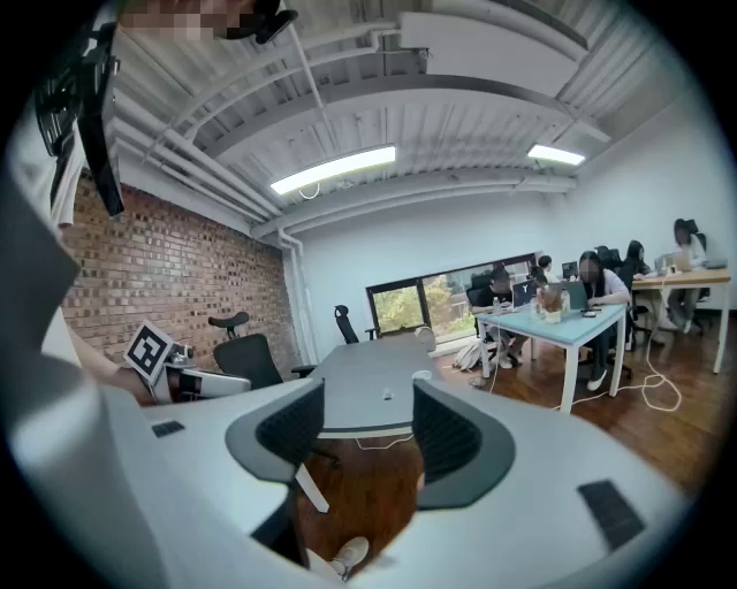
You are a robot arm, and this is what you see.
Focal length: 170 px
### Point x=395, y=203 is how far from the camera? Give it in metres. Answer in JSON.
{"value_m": 2.28}

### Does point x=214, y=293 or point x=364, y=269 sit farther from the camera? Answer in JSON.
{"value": "point x=364, y=269"}

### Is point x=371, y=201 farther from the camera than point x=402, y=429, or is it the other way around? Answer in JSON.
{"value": "point x=371, y=201"}

